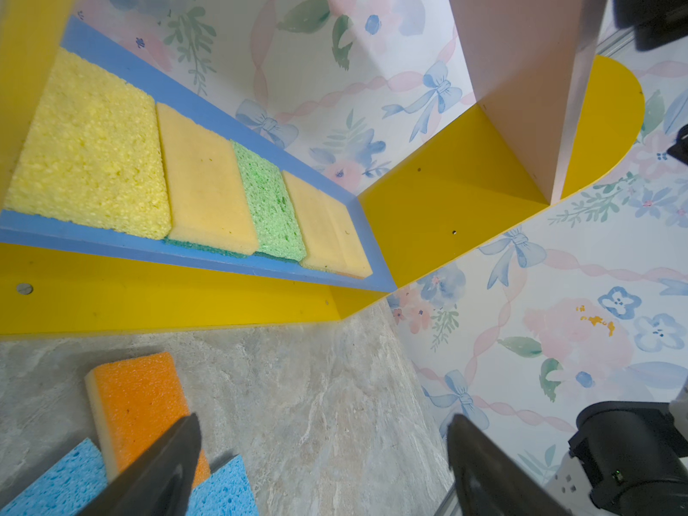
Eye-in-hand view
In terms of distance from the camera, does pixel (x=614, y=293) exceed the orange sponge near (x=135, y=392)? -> Yes
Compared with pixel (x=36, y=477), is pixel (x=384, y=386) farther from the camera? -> Yes
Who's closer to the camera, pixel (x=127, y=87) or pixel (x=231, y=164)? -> Pixel (x=127, y=87)
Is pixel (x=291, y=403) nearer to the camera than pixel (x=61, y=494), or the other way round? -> Pixel (x=61, y=494)
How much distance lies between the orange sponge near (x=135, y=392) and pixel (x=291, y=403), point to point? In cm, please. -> Roughly 21.2 cm
